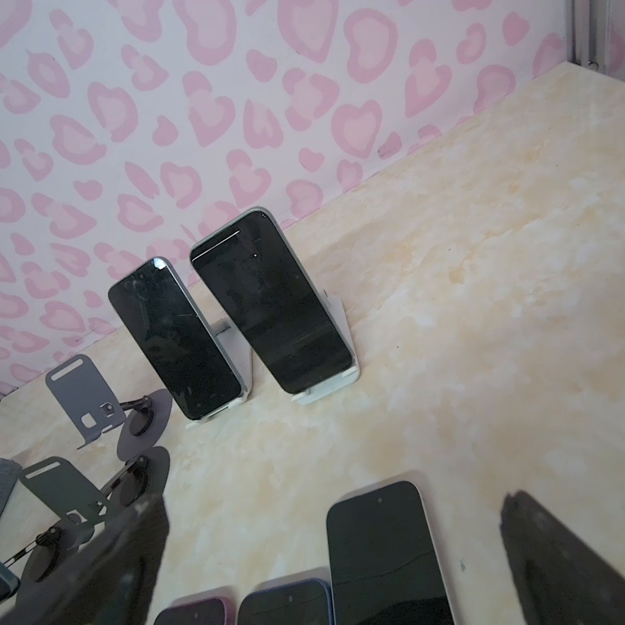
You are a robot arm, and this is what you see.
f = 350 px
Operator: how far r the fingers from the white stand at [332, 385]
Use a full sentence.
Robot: Measured from the fingertips, the white stand at [332, 385] is 21.6 cm away.
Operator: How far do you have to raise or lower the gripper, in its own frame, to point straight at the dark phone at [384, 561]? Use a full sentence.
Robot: In gripper coordinates, the vertical correction needed to align with the dark phone at [384, 561] is 13.4 cm down.
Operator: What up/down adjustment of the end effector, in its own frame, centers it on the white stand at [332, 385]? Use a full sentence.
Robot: In the end effector's frame, the vertical correction needed to align with the white stand at [332, 385] is 10.3 cm down.
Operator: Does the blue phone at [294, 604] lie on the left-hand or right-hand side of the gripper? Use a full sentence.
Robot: Relative to my fingers, the blue phone at [294, 604] is on my left.
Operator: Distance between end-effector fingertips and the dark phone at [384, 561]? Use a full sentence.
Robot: The dark phone at [384, 561] is located 15.3 cm from the end effector's fingertips.
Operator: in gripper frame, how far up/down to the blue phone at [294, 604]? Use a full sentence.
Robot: The up/down offset of the blue phone at [294, 604] from the tool axis, in the gripper's own frame, is 16.8 cm down.
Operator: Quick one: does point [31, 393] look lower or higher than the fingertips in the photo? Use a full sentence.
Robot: In the photo, point [31, 393] appears higher than the fingertips.
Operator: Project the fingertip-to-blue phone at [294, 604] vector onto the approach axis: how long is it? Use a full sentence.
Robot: In the gripper's forward direction, the gap from the tips to the blue phone at [294, 604] measures 6.1 cm.
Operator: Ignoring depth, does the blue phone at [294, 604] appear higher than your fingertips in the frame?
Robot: No.
